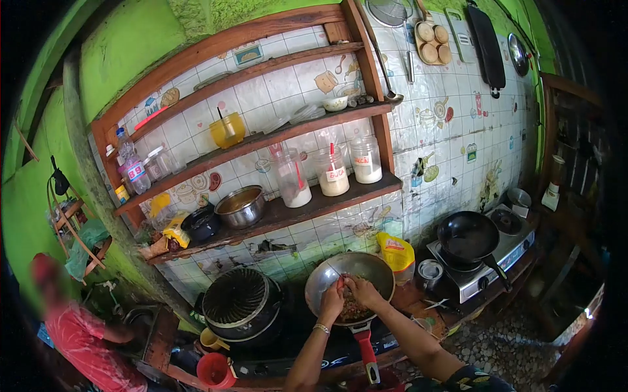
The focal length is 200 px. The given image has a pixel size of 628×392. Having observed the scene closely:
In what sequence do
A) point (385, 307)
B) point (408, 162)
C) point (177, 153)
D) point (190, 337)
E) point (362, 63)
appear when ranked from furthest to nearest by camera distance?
point (190, 337) > point (408, 162) > point (177, 153) > point (362, 63) > point (385, 307)

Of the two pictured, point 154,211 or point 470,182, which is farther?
point 470,182

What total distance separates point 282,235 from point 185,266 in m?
0.537

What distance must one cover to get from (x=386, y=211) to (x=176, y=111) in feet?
2.917

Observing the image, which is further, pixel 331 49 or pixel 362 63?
pixel 362 63

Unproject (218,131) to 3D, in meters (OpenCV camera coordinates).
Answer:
(-0.259, -0.201, 0.507)

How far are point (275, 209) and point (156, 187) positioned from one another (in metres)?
0.411

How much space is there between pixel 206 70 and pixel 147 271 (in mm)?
803

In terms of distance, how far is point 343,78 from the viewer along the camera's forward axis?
21.97 inches

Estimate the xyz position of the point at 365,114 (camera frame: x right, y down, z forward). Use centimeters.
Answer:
(14.6, -22.5, 46.7)

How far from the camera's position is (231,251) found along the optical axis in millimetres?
803

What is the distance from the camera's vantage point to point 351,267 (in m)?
0.763

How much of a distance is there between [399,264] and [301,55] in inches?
34.37

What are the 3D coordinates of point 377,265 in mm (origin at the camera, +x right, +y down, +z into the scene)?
(275, 255, 742)

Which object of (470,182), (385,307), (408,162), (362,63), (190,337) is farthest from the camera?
(190,337)

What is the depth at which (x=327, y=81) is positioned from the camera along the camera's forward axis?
558mm

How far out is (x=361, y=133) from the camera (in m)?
0.651

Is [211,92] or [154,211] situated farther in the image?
[154,211]

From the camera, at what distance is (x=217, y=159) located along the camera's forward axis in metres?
0.473

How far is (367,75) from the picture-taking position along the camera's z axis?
52.3 centimetres

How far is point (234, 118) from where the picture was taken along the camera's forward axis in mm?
514

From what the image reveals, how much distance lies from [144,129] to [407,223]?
1.140 m

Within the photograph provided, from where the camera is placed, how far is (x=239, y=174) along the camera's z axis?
664mm
